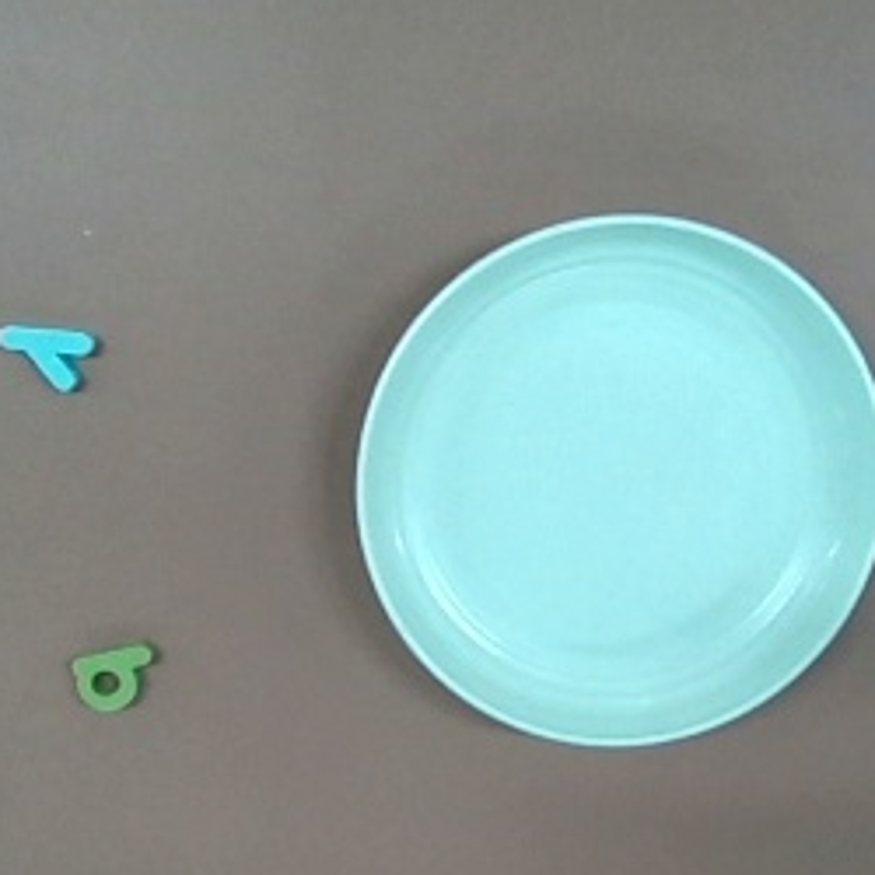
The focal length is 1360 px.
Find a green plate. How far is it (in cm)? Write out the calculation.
Location: (621, 484)
Edges: (624, 215), (624, 747)
Apparent size = 747 − 215 = 532 px
Physical size ≈ 20.0 cm
Depth = focal length × physical size ÷ apparent size = 1360 × 20.0 ÷ 532 = 51.1 cm
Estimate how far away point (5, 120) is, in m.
0.49
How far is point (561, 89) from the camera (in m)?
0.49
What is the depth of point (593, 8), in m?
0.48
